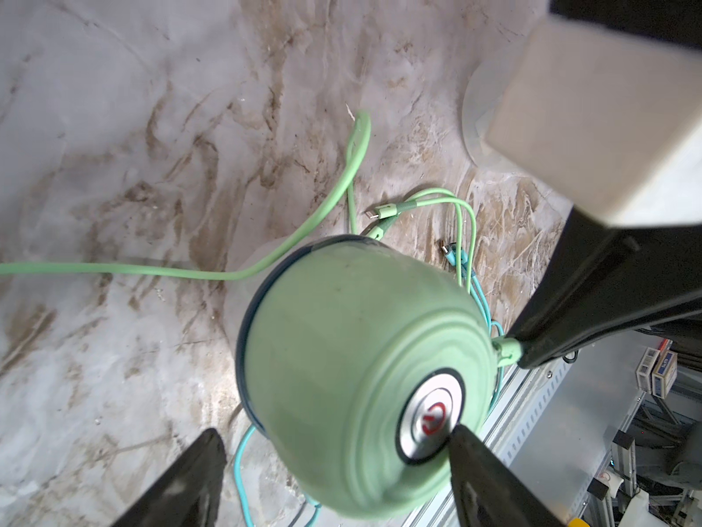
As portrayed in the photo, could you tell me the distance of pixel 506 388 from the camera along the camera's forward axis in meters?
0.352

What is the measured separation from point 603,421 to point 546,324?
667 millimetres

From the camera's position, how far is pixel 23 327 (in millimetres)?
114

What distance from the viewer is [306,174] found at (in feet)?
0.568

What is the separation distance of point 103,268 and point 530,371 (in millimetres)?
440

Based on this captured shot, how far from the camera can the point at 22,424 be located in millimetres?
118

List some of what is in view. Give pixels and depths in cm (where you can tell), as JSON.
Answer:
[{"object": "round silvery button", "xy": [427, 411], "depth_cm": 8.2}, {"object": "mint green dome-shaped plastic grinder", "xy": [352, 348]}]

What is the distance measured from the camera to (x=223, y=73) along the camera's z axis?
0.142 m

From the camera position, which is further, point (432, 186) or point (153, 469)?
point (432, 186)

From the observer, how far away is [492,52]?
0.243 metres

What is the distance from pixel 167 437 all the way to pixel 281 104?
0.180 meters

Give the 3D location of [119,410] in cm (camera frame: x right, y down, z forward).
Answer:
(-11.5, 6.8, 13.8)

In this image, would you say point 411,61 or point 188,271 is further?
point 411,61

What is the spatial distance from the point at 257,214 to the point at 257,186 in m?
0.014

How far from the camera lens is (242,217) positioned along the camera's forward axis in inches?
6.18

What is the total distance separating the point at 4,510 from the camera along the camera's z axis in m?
0.119

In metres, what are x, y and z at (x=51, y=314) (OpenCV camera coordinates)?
(-0.128, 0.020, 0.119)
